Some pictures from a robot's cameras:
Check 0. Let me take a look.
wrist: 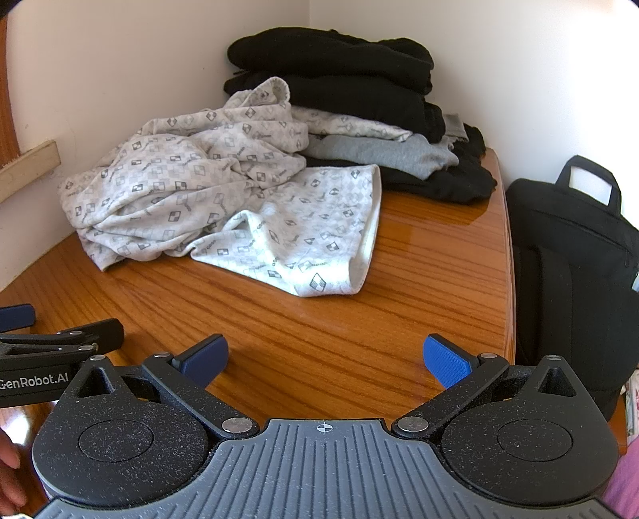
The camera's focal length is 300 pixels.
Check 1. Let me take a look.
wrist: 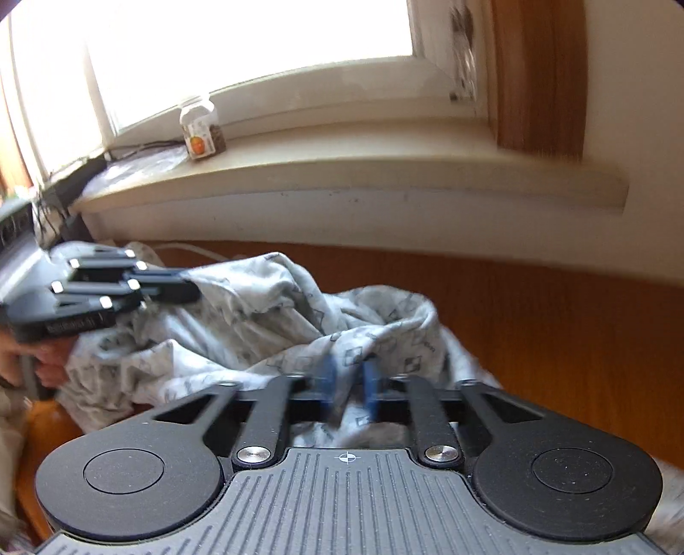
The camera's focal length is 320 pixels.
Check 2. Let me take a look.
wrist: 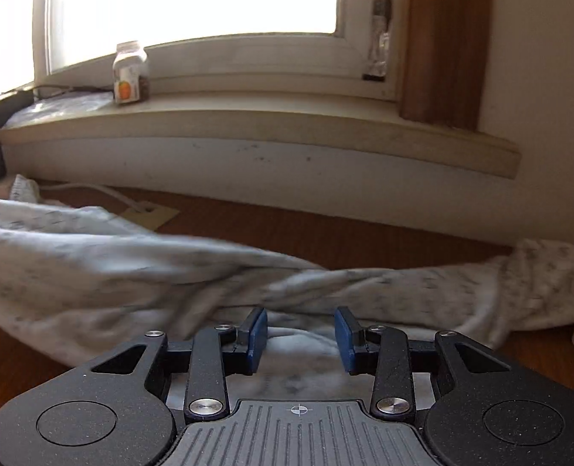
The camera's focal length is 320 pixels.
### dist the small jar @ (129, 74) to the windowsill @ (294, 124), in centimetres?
27.2

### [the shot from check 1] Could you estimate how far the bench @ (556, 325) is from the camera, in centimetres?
21.8

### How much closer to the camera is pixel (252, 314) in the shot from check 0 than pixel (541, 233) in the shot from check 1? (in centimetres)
6.4

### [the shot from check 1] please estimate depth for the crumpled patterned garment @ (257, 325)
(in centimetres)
17.2

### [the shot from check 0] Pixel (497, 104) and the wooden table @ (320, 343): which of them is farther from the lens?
pixel (497, 104)

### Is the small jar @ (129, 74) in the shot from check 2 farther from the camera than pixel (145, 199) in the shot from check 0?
Yep

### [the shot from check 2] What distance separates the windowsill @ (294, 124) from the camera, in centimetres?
27.6

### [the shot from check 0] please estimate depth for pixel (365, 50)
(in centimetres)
31.9

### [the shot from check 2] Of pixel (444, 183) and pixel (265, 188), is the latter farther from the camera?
Yep

